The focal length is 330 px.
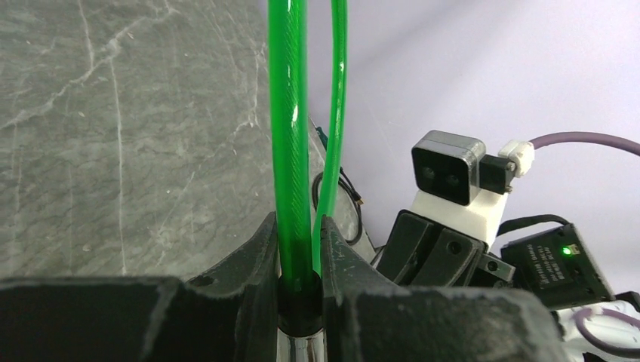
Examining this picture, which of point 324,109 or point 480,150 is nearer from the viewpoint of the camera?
point 480,150

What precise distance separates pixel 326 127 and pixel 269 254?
636 millimetres

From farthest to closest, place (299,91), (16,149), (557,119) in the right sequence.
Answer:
1. (557,119)
2. (16,149)
3. (299,91)

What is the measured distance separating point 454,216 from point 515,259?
72 mm

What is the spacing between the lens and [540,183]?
57.3 centimetres

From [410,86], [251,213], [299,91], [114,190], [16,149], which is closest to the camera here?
[299,91]

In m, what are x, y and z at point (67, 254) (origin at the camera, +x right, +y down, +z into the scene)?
(-0.202, 0.057, 0.259)

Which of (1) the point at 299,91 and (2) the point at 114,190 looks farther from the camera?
(2) the point at 114,190

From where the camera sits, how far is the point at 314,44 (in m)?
0.705

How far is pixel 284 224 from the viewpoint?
0.107m

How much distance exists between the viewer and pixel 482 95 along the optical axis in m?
0.585

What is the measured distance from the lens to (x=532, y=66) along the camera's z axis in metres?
0.544

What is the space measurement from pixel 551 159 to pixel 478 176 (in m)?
0.466

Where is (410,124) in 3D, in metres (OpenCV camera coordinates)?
(0.182, -0.116, 0.651)

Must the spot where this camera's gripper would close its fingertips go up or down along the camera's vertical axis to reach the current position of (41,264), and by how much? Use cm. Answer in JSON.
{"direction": "down", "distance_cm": 4.4}

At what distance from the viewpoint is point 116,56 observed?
366 mm

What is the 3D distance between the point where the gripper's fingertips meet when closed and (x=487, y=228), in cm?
12.4

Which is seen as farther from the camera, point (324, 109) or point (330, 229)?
point (324, 109)

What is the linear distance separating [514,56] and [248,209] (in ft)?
1.675

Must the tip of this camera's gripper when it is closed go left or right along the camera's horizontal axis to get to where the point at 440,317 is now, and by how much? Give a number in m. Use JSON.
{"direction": "right", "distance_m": 0.018}

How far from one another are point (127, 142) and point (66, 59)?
9.6 centimetres

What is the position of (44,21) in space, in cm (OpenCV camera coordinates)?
(-27.0, -15.8, 31.6)

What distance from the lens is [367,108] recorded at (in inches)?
26.88

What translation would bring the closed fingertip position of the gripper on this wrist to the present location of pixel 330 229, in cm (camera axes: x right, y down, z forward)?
(1.0, -0.1, -3.1)

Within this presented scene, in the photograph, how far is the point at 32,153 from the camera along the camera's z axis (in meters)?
0.266

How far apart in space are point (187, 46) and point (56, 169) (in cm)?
26.9

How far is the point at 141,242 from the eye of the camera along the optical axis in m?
0.309
